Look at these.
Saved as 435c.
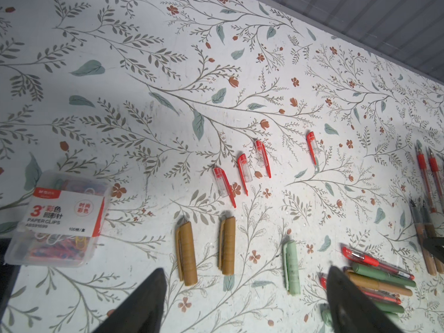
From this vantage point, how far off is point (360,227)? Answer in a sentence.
It's roughly 0.290 meters from the lens.
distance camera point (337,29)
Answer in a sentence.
Its depth is about 0.433 meters.
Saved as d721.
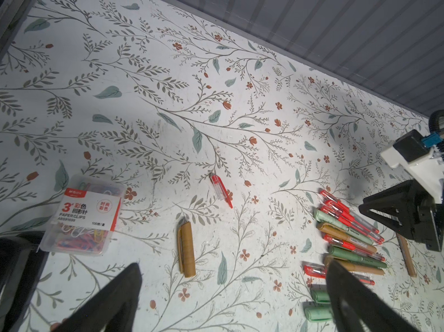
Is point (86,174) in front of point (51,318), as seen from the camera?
no
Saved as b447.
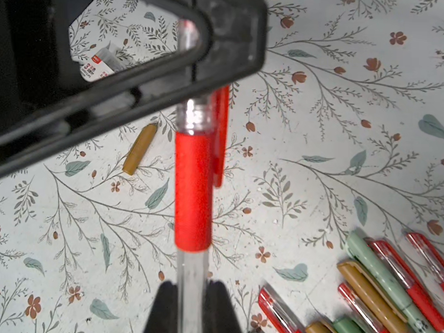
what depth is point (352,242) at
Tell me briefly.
Approximately 0.286 meters.
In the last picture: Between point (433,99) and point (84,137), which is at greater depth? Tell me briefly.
Looks like point (433,99).
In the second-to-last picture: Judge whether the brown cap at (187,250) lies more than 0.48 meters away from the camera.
no
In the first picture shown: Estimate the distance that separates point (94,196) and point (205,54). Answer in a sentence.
It comes to 0.220 meters.
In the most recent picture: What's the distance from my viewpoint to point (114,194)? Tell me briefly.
Maybe 0.351 meters.
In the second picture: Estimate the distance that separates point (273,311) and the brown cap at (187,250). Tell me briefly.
0.142 meters or so.
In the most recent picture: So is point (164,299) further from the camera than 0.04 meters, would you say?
yes
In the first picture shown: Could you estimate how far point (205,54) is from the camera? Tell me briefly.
0.288 meters.
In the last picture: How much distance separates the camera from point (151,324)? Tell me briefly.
0.073 meters.
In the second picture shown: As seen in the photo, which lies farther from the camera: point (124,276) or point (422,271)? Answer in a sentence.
It would be point (422,271).
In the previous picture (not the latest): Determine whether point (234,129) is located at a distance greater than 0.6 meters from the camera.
no
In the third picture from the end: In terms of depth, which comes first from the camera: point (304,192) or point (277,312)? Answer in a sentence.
Point (277,312) is nearer.
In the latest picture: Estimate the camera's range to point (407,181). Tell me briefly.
0.302 meters.
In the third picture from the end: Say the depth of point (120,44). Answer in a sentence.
I'd estimate 0.256 meters.
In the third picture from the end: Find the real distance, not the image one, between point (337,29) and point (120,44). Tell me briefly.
Approximately 0.463 meters.
